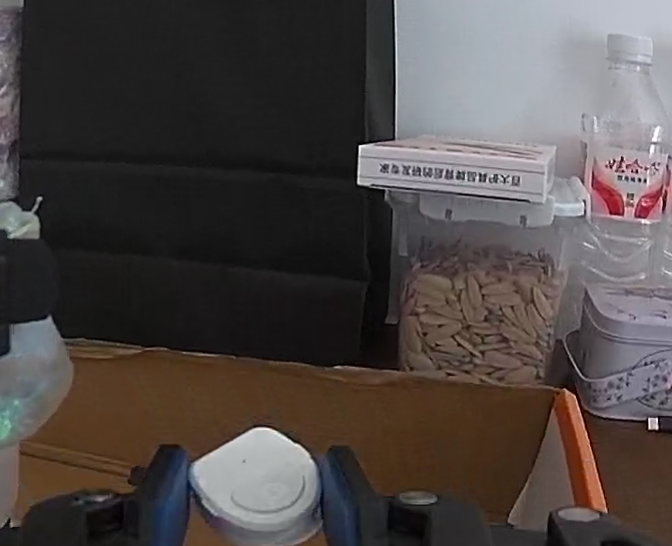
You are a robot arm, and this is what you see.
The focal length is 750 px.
Quick check: how far is the point at (396, 535) from the point at (637, 69)? Give it in millimetres. Tell me briefly. Best guess: 452 mm.
So which is further, the point at (108, 407) or the point at (19, 128)? Answer in a sentence. That's the point at (19, 128).
Along the viewing direction, how far away is the point at (396, 535)? Give it in millimetres. Tell me briefly. Roughly 99 mm.
I'd like the distance from the camera to the point at (632, 430). Give it in millimetres. Answer in a sentence. It's roughly 406 mm from the lens.
How far away does the point at (664, 124) sit from the point where this was shot? Give it in millimetres. Tell me briefly. Maybe 466 mm.
Report the depth value at the point at (637, 69). Give it in millimetres. Answer in a sentence. It's roughly 466 mm from the lens.
How far into the scene is the point at (492, 180), counting from the camera? Give it in millimetres. Tell me briefly. Around 371 mm.
